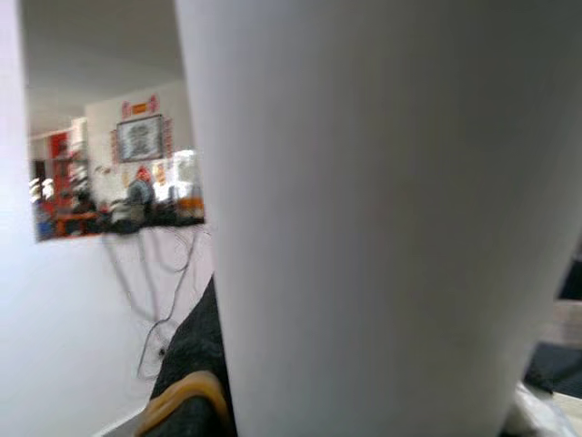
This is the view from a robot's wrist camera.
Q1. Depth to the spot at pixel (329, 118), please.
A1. ~1.8 inches

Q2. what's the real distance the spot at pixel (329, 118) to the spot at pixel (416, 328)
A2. ~1.3 inches

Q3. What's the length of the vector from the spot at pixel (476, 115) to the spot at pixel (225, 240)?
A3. ~1.5 inches

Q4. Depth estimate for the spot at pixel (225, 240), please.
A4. ~2.3 inches

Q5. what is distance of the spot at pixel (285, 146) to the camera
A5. ~1.9 inches

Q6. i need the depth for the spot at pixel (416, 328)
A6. ~2.1 inches

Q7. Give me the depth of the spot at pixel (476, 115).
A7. ~1.7 inches

